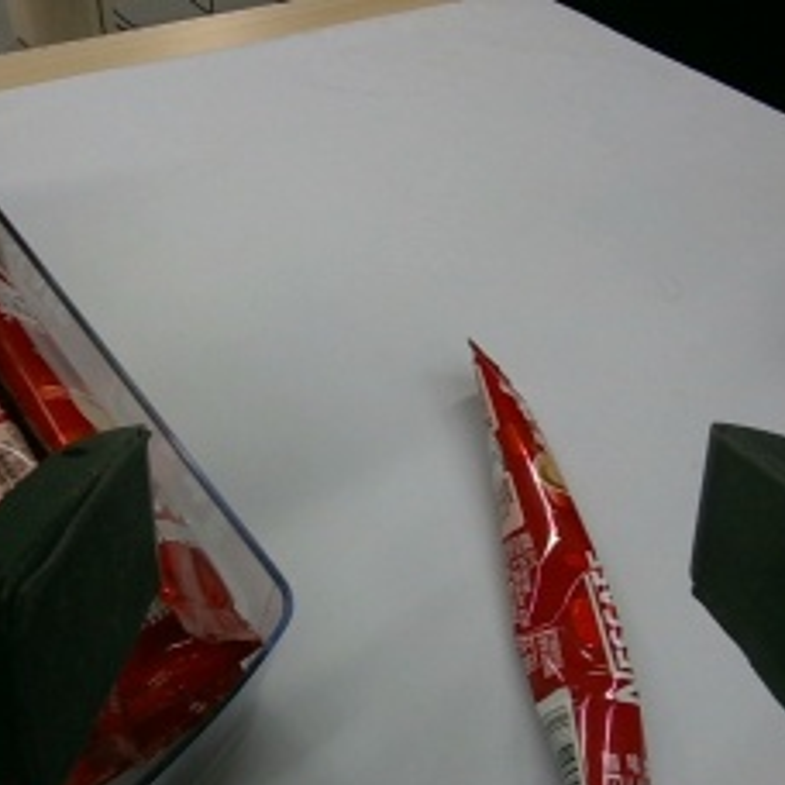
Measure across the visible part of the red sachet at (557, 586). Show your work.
Real span ≈ 2.2 cm
Opposite edges: (513, 597), (603, 575)
Span in the image = sqrt((603 - 513)^2 + (597 - 575)^2) = 93 px
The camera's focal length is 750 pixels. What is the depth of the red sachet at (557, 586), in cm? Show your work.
Distance = focal length * real span / span in the image = 750 * 2.2 / 93 = 17.7 cm
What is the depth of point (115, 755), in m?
0.12
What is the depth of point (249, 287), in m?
0.27
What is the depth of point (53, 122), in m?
0.34
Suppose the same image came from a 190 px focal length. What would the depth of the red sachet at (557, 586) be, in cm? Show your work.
Distance = focal length * real span / span in the image = 190 * 2.2 / 93 = 4.5 cm
